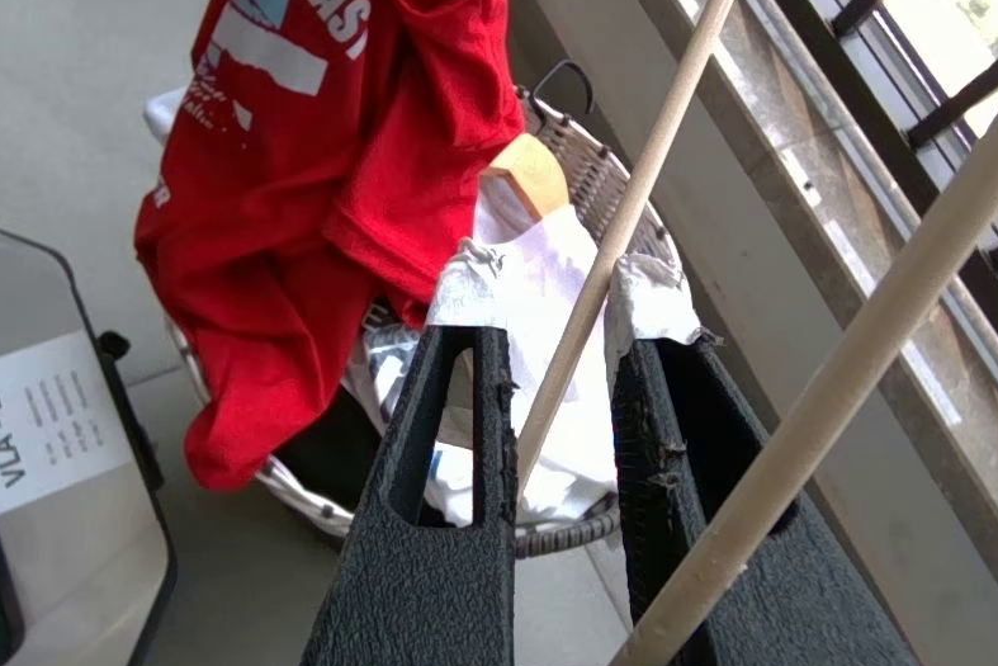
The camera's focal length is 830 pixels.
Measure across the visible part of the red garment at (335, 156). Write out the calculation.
Physical size: about 18.1 cm
Edge pixels: (182, 107), (472, 201)
Size in pixels = sqrt((472 - 182)^2 + (201 - 107)^2) = 305 px
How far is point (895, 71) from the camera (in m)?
0.775
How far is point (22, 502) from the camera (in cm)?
52.7
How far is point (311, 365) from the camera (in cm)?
49.6
